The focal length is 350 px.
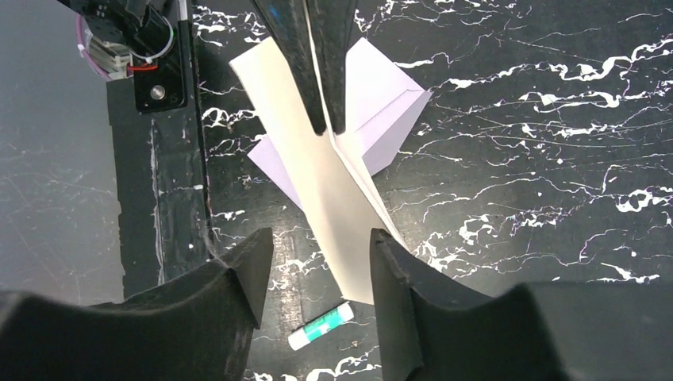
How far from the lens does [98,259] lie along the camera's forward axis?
0.451m

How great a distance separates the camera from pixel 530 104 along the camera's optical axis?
432 mm

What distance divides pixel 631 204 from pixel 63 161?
0.738m

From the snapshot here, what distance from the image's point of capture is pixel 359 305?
419mm

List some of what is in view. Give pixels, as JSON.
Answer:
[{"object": "letter", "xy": [317, 178]}]

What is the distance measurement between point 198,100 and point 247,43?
0.336 feet

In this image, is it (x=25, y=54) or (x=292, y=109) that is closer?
(x=292, y=109)

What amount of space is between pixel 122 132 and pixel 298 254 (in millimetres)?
296

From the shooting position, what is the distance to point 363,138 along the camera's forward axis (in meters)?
0.441

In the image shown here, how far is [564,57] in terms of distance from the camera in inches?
17.13

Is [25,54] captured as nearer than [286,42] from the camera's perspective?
No

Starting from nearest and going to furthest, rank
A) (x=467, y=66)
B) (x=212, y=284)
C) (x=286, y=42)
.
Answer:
(x=212, y=284), (x=286, y=42), (x=467, y=66)

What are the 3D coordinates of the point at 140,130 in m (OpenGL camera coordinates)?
(-0.267, 0.086, -0.466)

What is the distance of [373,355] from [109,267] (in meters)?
0.359

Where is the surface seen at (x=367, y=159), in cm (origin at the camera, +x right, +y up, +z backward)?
(3.8, 4.4, -43.9)

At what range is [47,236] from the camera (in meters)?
0.461

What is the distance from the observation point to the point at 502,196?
1.384 feet

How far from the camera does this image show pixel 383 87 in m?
0.447
